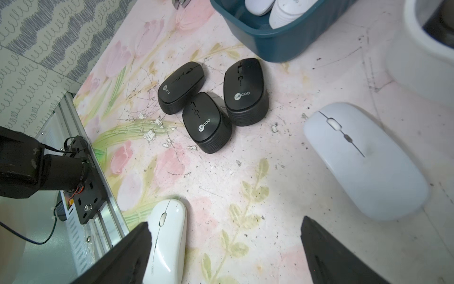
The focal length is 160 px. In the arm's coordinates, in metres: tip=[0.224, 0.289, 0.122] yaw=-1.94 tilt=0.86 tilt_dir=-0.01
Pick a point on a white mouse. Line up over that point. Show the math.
White mouse: pixel (380, 179)
Where the gripper would land: (259, 213)
Gap right in the picture ≈ 0.110 m
Gap up in the picture ≈ 0.033 m
Picture right, in the arm's axes = (cos(yaw), sin(yaw)) = (cos(-1.94), sin(-1.94)) = (-0.361, -0.933)
Picture up, in the arm's axes = (-sin(yaw), cos(yaw)) = (0.933, -0.361)
Move = gap right × picture right + gap up × picture up = 0.110 × (-0.361, -0.933) + 0.033 × (0.933, -0.361) = (-0.009, -0.115) m
Goal = tip + move = (0.224, 0.289) + (-0.009, -0.115) = (0.215, 0.174) m
Distance to move = √((-0.009)² + (-0.115)²) = 0.115 m
Lined up already (within 0.02 m)? 0.115 ≥ 0.02, so no
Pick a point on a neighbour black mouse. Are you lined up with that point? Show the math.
Neighbour black mouse: pixel (207, 122)
Where the gripper would land: (259, 213)
Gap right in the picture ≈ -0.058 m
Gap up in the picture ≈ 0.106 m
Picture right, in the arm's axes = (cos(yaw), sin(yaw)) = (cos(-1.94), sin(-1.94)) = (-0.361, -0.933)
Picture up, in the arm's axes = (-sin(yaw), cos(yaw)) = (0.933, -0.361)
Move = gap right × picture right + gap up × picture up = -0.058 × (-0.361, -0.933) + 0.106 × (0.933, -0.361) = (0.120, 0.016) m
Goal = tip + move = (0.224, 0.289) + (0.120, 0.016) = (0.344, 0.305) m
Distance to move = √(0.120² + 0.016²) = 0.121 m
Lined up (within 0.02 m)? 0.121 ≥ 0.02, so no
